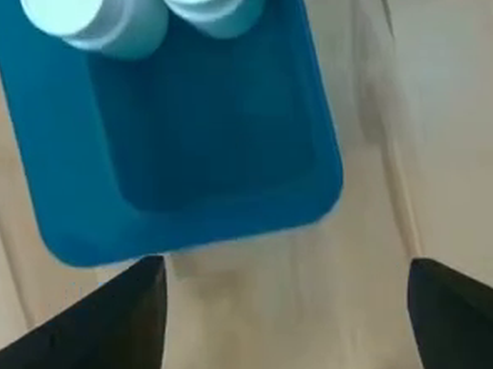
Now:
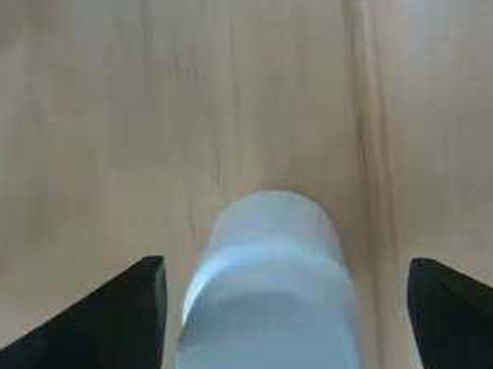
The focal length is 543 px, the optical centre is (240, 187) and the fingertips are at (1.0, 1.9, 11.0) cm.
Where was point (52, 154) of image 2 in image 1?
[243, 361]
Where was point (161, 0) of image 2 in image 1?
[305, 278]
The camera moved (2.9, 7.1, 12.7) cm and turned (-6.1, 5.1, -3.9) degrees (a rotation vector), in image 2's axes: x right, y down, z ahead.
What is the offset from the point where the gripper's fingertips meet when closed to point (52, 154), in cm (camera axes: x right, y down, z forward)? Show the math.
In image 1: (243, 361)
Lens distortion: small
Without the rotation = (243, 361) rotated by (6.1, -5.1, 3.9) degrees = (185, 298)
Shift in y = 298 - 154 = 144 px
Pixels from centre = 298 - 187 = 111 px
Depth = (focal length × move down - pixels from centre × move ahead) / shift = (543 × 7.1 - 111 × 12.7) / 144 = (3855.3 - 1409.7) / 144 = 2445.6 / 144 = 17.0 cm
Right of the camera = (x - centre x) × depth / focal length = (52 - 240) × 17.0 / 543 = -5.9 cm
Down from the camera = (y - centre y) × depth / focal length = (154 - 187) × 17.0 / 543 = -1.0 cm
From the fingertips = (right, down, depth) - fingertips = (-5.9, -1.0, 17.0) - (1.0, 1.9, 11.0) = (-6.9, -2.9, 6.0) cm
Between the fingers? no
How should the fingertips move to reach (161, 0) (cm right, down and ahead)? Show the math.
In image 1: (305, 278)
Lens distortion: small
Without the rotation = (305, 278) rotated by (6.1, -5.1, 3.9) degrees = (252, 222)
Shift in y = 222 - 0 = 222 px
Pixels from centre = 222 - 187 = 35 px
Depth = (focal length × move down - pixels from centre × move ahead) / shift = (543 × 7.1 - 35 × 12.7) / 222 = (3855.3 - 444.5) / 222 = 3410.8 / 222 = 15.4 cm
Right of the camera = (x - centre x) × depth / focal length = (161 - 240) × 15.4 / 543 = -2.2 cm
Down from the camera = (y - centre y) × depth / focal length = (0 - 187) × 15.4 / 543 = -5.3 cm
From the fingertips = (right, down, depth) - fingertips = (-2.2, -5.3, 15.4) - (1.0, 1.9, 11.0) = (-3.2, -7.2, 4.4) cm
Between the fingers? no
